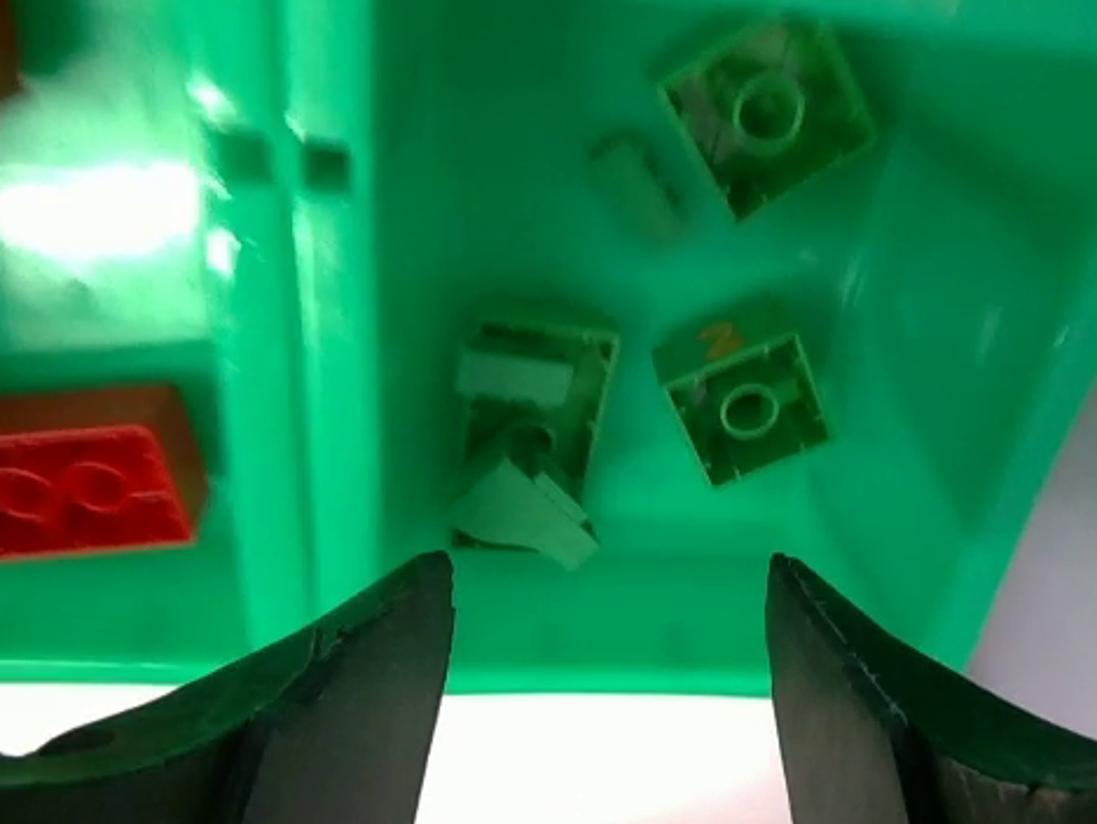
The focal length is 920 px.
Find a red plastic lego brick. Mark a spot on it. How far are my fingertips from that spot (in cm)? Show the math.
Where the fingertips would meet: at (605, 575), depth ≈ 14.9 cm
Red plastic lego brick: at (66, 471), depth ≈ 19.6 cm
Forward = object depth - fingertip depth = 19.6 - 14.9 = 4.7 cm
Right of the fingertips ≈ -11.8 cm
Down from the fingertips ≈ -1.6 cm
Straight-line distance = √(forward² + right² + down²) = √(4.7² + (-11.8)² + (-1.6)²) = 12.8 cm
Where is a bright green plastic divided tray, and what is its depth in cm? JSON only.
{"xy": [300, 132], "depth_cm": 11.0}
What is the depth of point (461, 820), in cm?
31.7
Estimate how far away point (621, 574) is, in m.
0.24
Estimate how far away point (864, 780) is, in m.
0.08
